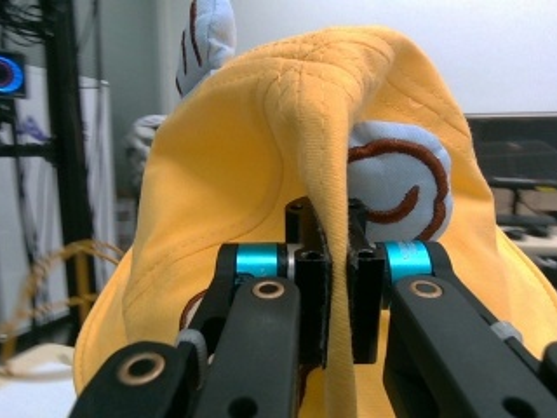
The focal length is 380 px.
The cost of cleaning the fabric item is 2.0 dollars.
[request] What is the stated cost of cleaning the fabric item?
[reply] 2.0 dollars
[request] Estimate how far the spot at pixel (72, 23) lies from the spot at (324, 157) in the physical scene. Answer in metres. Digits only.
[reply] 1.54
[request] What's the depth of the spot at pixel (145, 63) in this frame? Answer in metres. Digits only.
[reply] 3.26
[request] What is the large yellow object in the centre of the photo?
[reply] It is a piece of yellow fabric with visible stitching, possibly a hat or a garment.
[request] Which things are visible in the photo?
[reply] The photo shows a black gripper with blue bands, yellow fabric, light blue plush pieces with brown stitching, a dark vertical post, a yellow cable and a dark screen.
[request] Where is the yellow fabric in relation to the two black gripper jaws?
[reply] Pinched between the jaws
